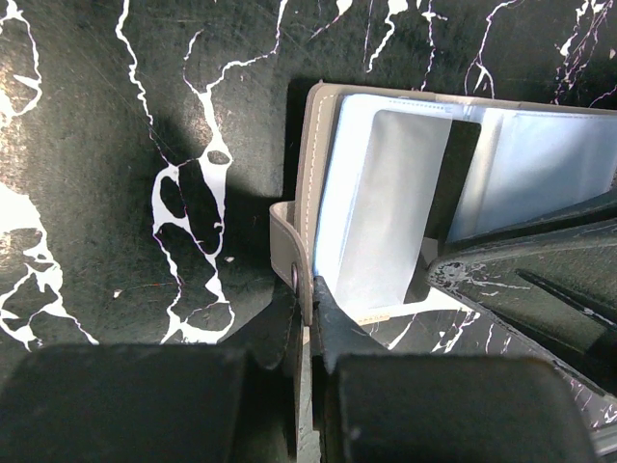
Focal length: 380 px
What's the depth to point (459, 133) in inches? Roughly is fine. 6
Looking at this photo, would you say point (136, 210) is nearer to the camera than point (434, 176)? Yes.
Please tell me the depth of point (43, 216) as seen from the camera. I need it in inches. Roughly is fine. 4
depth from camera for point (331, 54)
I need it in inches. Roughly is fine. 5
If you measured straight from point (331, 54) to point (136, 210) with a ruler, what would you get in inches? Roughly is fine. 3
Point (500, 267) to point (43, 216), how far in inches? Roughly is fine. 6
